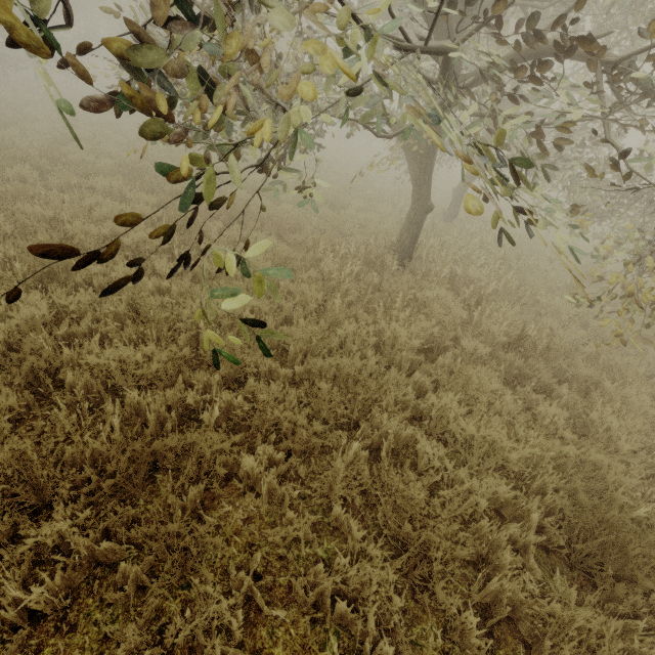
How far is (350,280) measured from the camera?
6.51 metres

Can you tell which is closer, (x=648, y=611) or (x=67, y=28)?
(x=67, y=28)

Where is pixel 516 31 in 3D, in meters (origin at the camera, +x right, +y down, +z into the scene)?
(1.77, -2.78, 3.08)

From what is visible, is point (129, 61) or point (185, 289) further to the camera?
point (185, 289)

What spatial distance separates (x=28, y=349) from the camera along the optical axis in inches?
126

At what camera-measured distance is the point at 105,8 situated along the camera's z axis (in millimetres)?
4473

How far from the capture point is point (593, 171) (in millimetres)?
2834

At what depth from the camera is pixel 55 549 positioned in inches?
91.2

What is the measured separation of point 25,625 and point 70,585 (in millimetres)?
239

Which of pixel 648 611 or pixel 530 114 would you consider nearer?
pixel 648 611

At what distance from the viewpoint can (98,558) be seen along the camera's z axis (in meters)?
2.27

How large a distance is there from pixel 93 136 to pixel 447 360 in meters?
14.9

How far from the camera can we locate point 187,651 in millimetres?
2029

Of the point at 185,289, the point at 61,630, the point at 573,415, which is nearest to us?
the point at 61,630

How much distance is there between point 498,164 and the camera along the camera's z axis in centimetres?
178

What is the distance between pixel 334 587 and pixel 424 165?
6622mm

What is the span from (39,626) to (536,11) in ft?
19.1

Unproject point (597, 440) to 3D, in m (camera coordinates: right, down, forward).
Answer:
(3.16, 1.33, 3.84)

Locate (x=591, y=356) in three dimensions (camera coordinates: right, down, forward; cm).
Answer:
(438, 48, 545)

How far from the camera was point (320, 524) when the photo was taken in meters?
2.79

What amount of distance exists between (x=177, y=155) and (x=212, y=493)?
41.3 ft

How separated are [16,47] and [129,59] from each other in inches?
32.4

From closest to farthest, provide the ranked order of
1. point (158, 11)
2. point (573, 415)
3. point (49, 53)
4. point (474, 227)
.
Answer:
1. point (49, 53)
2. point (158, 11)
3. point (573, 415)
4. point (474, 227)
